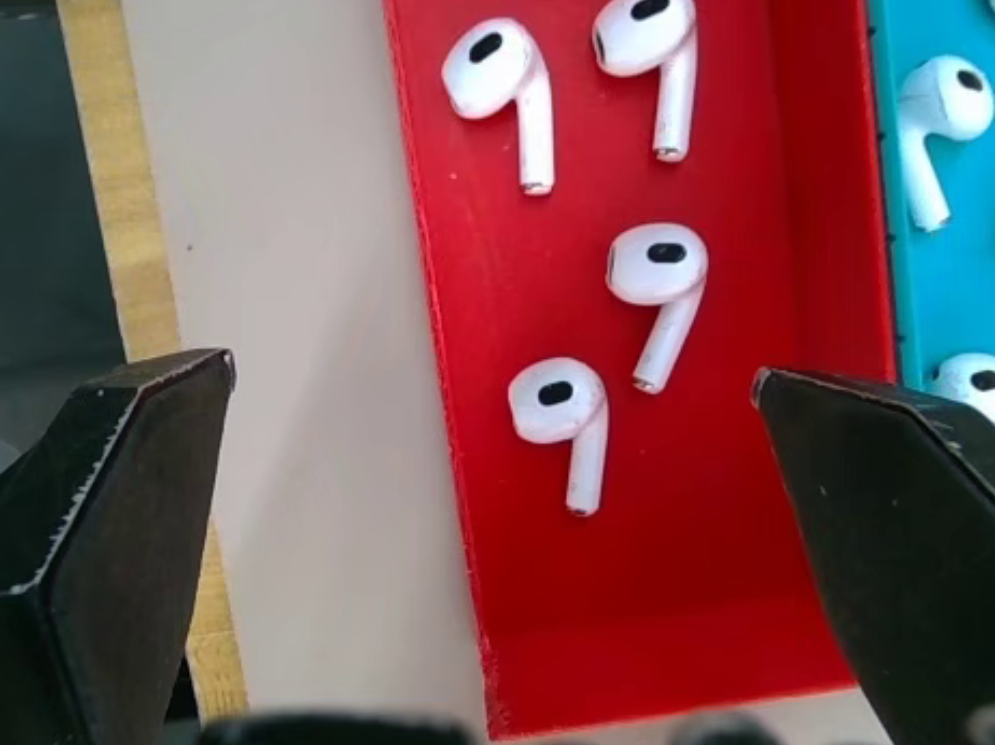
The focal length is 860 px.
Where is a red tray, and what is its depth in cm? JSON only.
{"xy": [670, 603], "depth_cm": 16.7}
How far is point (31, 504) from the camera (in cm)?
6.3
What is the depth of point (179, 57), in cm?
16.1
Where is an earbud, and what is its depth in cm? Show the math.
Position in the image: (647, 24)
Edges: (604, 71), (696, 71)
Apparent span = 696 - 604 = 92 px
Physical span ≈ 1.7 cm
Depth = focal length × physical span / apparent span = 860 × 1.7 / 92 = 15.9 cm
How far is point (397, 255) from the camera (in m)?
0.164
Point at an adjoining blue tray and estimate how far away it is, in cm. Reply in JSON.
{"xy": [953, 291], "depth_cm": 16.6}
